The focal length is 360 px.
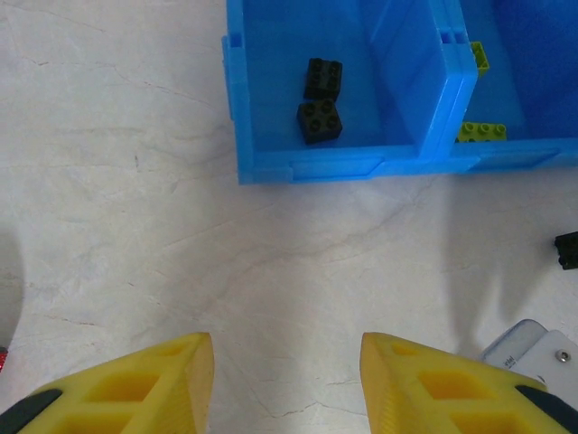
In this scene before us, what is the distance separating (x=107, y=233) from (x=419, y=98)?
0.895 feet

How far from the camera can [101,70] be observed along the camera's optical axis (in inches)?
13.20

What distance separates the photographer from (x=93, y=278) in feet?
0.94

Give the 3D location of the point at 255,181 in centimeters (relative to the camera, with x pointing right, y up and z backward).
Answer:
(-2.3, 2.9, -28.5)

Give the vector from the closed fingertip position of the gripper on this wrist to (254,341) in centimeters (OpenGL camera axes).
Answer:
(-2.4, -6.3, -19.1)

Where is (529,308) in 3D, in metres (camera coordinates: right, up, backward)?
(0.217, -0.080, -0.310)

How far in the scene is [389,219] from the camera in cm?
32.0

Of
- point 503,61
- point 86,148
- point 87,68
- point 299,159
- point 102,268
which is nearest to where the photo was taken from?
point 299,159

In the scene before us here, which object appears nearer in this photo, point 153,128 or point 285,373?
point 285,373

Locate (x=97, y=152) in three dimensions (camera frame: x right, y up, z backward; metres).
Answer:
(-0.165, 0.059, -0.314)

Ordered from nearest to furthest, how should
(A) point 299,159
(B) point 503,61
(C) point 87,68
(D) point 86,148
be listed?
(A) point 299,159
(D) point 86,148
(C) point 87,68
(B) point 503,61

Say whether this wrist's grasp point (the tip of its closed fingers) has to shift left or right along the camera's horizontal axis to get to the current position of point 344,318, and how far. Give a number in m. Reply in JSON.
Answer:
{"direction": "right", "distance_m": 0.050}

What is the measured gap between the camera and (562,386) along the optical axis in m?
0.16

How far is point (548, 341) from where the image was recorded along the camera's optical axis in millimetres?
170

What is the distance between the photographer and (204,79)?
0.34m

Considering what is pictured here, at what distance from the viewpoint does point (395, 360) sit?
73mm

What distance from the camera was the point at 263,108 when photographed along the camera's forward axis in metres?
0.34

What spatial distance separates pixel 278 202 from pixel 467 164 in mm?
161

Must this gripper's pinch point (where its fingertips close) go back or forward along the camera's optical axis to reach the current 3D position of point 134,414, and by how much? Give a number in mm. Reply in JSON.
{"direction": "back", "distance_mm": 36}

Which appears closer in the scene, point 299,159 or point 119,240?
point 299,159

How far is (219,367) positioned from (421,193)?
0.23 m

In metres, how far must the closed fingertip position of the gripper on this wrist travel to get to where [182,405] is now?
0.03

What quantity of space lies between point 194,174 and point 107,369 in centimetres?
25.9

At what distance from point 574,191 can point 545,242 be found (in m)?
0.07

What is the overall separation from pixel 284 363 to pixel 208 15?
343mm

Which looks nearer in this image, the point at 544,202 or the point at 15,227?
the point at 15,227

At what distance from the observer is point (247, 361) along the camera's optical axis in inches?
10.99
